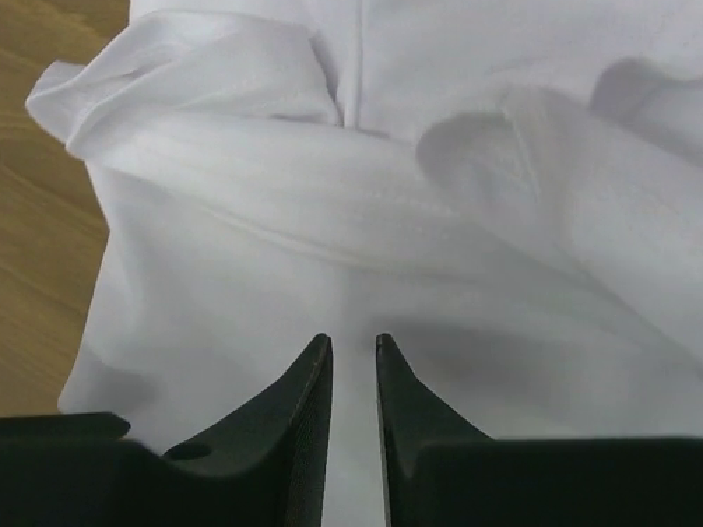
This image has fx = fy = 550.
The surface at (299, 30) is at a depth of 16.1 centimetres.
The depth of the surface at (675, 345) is 13.1 centimetres.
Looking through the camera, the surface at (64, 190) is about 25.9 centimetres away.
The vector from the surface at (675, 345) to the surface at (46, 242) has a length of 27.6 centimetres.
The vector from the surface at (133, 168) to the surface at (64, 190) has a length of 9.2 centimetres.
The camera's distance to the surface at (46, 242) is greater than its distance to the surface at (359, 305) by 10.3 centimetres.
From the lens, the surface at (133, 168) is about 18.9 centimetres away.
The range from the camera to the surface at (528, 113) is 12.7 centimetres.
